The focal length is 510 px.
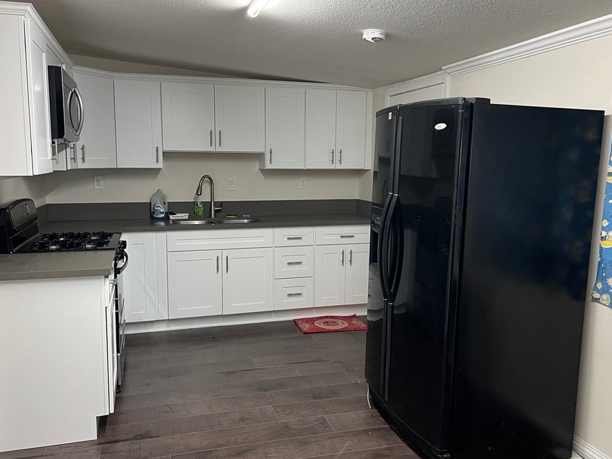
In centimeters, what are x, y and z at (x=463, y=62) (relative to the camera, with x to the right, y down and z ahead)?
(104, -110, 337)

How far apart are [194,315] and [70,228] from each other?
1185 mm

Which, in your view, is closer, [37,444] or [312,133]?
[37,444]

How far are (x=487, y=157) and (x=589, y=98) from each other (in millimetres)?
744

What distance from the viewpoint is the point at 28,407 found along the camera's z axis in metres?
2.46

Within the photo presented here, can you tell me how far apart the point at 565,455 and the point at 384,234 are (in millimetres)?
1374

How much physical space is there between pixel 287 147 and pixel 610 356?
9.92 feet

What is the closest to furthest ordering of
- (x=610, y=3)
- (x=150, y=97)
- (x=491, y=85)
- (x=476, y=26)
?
(x=610, y=3) < (x=476, y=26) < (x=491, y=85) < (x=150, y=97)

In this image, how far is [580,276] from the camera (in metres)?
2.41

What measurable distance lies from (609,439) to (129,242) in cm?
330

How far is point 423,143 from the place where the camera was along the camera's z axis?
2.33 m

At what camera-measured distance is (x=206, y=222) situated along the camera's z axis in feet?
14.8

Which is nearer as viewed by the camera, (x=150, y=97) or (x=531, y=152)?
(x=531, y=152)

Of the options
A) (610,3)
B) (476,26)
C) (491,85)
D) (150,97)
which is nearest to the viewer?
(610,3)

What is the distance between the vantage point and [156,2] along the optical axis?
2.62 m

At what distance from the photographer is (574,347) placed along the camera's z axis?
96.8 inches

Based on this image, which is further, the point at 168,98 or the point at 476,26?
the point at 168,98

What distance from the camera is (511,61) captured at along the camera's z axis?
117 inches

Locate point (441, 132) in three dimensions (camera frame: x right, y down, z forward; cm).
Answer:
(59, -42, 222)

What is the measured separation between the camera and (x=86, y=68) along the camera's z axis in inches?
152

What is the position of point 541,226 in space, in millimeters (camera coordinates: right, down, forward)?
(1048, -14, 2290)

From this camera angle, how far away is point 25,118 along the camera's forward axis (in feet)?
7.53

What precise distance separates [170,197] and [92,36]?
1551mm
